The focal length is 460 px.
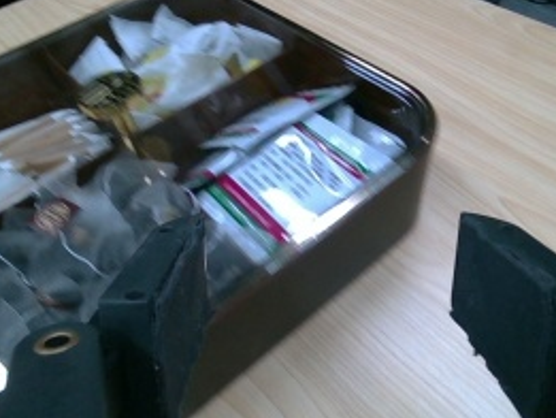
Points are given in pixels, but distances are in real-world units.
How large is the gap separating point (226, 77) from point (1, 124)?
0.167 metres

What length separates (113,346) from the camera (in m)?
0.070

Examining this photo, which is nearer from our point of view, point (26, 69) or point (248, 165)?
point (248, 165)

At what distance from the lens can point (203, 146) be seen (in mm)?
274

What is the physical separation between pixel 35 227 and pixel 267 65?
0.540ft

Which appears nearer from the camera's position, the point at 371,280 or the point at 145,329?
the point at 145,329

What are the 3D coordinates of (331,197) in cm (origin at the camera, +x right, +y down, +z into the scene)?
(2.5, -0.6, 21.8)

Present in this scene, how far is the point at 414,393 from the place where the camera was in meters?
0.207

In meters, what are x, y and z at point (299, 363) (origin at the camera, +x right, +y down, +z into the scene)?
(0.010, 0.074, 0.221)

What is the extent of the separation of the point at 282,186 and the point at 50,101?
21.3 cm

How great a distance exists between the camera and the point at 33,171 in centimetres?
24.6

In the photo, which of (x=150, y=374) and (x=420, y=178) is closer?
(x=150, y=374)

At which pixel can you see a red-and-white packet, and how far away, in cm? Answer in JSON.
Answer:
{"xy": [292, 175], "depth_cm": 22.8}

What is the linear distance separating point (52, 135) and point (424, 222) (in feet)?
0.736

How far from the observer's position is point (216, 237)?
0.659 ft

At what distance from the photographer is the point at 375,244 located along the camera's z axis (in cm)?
23.7

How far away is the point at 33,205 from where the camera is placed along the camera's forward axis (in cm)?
23.1

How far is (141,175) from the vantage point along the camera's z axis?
22.9 centimetres
